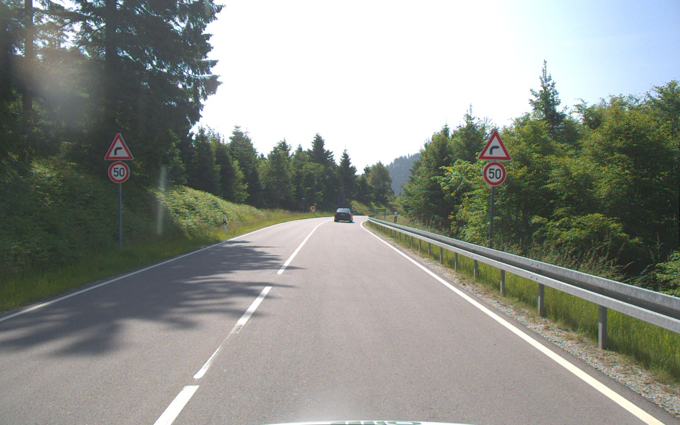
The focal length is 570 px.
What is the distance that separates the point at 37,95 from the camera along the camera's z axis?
19.1 meters

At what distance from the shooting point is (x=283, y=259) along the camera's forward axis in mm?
16107

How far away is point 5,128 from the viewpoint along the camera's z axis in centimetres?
1808

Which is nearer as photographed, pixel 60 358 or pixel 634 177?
pixel 60 358

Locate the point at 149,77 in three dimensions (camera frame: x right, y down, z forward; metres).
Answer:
(-10.16, -6.52, 29.68)

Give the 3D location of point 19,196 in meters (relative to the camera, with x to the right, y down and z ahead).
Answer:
(-9.17, -0.34, 16.08)

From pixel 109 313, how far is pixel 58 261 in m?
7.20

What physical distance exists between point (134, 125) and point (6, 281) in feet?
60.8

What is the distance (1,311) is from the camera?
29.5 feet

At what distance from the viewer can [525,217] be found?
945 inches

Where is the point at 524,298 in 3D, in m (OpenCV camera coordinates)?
(3.04, 1.45, 9.72)

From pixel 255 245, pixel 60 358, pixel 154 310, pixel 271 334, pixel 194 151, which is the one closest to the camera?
pixel 60 358

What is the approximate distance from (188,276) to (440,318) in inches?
266

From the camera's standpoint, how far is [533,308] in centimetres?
877

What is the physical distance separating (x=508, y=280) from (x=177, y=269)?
25.9 feet

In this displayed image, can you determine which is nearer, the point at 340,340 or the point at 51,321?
the point at 340,340

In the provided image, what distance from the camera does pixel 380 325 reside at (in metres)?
7.45

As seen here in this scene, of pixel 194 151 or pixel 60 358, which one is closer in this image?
pixel 60 358

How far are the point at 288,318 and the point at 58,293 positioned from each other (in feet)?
18.1

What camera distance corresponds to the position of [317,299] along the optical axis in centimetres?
940

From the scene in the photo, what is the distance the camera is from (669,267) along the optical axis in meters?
15.3

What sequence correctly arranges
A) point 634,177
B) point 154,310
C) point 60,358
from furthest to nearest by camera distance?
point 634,177
point 154,310
point 60,358

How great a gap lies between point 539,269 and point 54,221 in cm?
1389
